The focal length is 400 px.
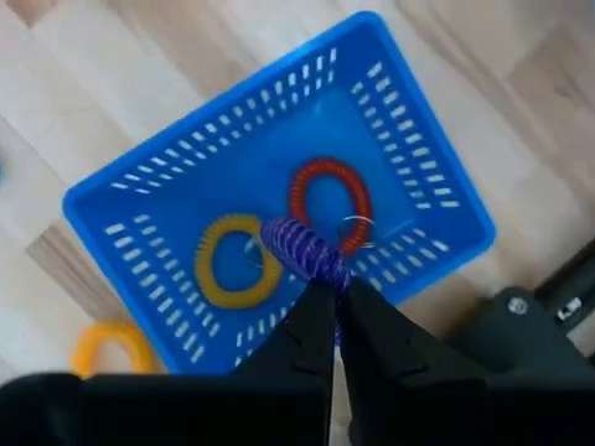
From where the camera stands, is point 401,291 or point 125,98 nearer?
point 401,291

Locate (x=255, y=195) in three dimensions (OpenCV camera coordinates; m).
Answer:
(-0.023, -0.015, 0.222)

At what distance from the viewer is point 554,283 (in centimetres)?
22.8

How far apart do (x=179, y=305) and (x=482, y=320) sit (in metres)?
0.16

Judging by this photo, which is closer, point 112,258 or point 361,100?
point 112,258

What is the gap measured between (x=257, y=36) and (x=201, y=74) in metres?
0.04

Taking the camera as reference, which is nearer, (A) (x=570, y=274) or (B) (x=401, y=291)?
(B) (x=401, y=291)

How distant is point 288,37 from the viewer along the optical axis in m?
0.22

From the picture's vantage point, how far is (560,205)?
0.23m

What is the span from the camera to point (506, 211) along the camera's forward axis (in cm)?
23.0

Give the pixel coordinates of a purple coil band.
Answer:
(303, 253)

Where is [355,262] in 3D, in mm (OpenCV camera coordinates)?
(32, 21, 221)

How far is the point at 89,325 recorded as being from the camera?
0.751 feet

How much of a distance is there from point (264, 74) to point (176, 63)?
0.263 feet

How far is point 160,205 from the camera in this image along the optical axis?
219 millimetres

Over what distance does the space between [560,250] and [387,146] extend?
4.81 inches

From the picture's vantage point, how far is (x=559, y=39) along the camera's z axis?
8.73 inches

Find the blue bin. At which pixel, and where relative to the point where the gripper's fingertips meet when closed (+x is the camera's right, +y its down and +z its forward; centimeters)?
(135, 203), offset (-9.4, -2.9, 9.8)

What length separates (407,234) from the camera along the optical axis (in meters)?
0.22
